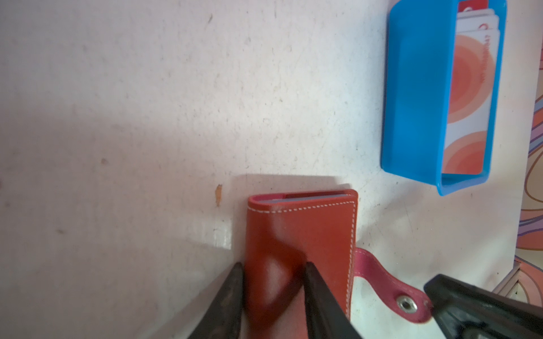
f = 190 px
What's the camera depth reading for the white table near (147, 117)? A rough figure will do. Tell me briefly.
Close to 72 millimeters.

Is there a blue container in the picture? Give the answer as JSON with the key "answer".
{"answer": "yes"}

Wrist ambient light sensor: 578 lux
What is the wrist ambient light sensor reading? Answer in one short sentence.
The wrist ambient light sensor reads 578 lux.

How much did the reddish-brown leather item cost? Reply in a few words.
Can't tell from the photo.

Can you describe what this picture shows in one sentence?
Dark gripper fingers reach toward a reddish-brown, stitched leather-like item with a strap on a pale surface, with a blue container nearby.

